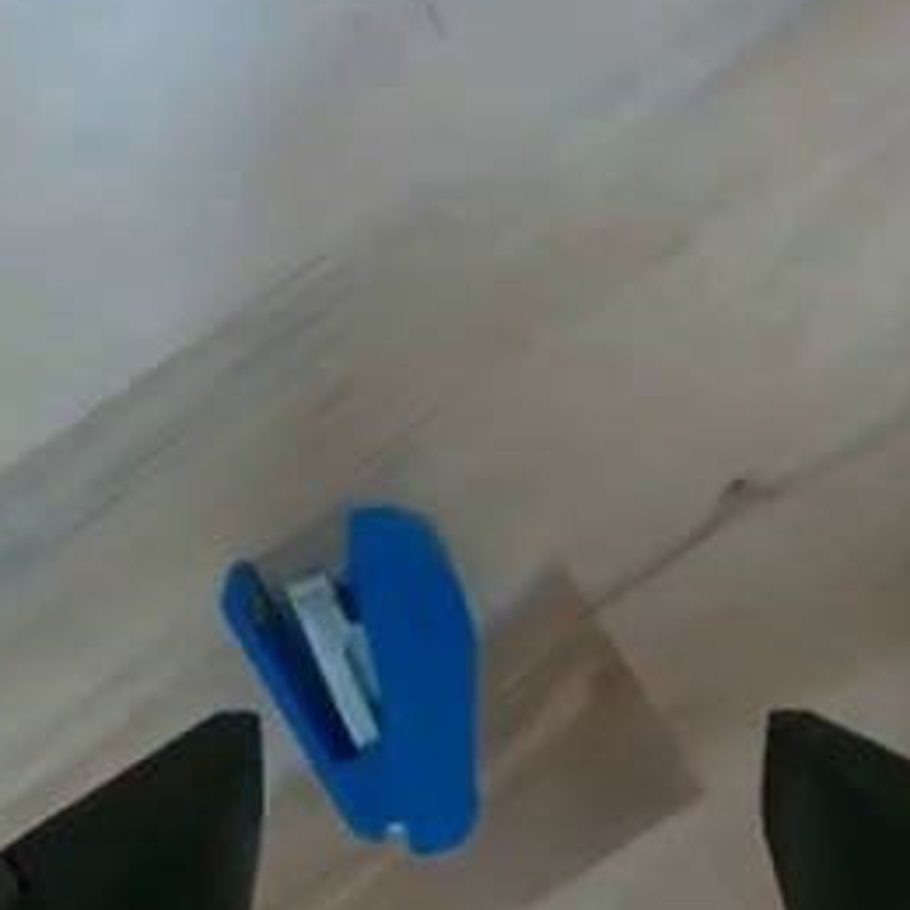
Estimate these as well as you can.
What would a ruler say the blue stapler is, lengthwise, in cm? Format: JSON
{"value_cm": 3.5}

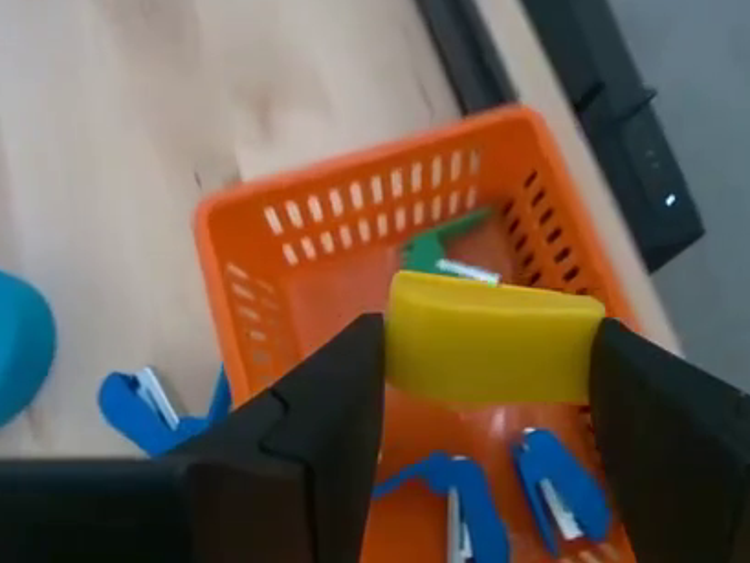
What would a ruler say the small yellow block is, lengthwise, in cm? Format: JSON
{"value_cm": 3.4}

